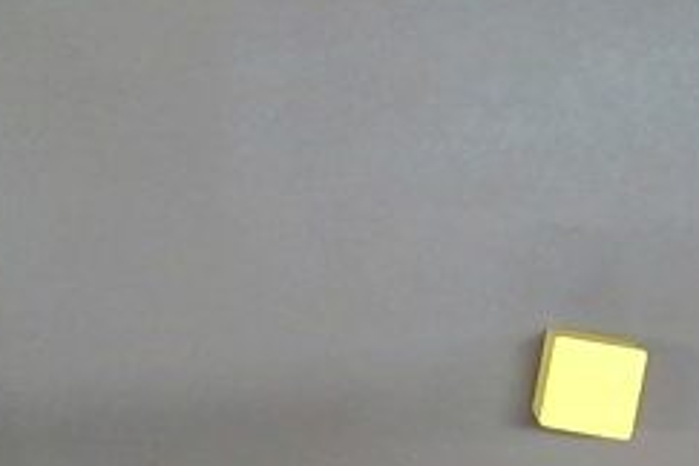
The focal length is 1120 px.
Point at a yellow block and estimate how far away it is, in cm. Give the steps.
Position in the image: (588, 392)
Endpoints: (538, 376), (640, 393)
Apparent size = √((640 − 538)² + (393 − 376)²) = 103 px
Actual size ≈ 5.5 cm
Distance from the camera = focal length × actual size / apparent size = 1120 × 5.5 / 103 = 59.8 cm
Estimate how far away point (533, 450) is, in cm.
64.4
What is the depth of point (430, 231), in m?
0.624
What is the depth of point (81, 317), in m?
0.627
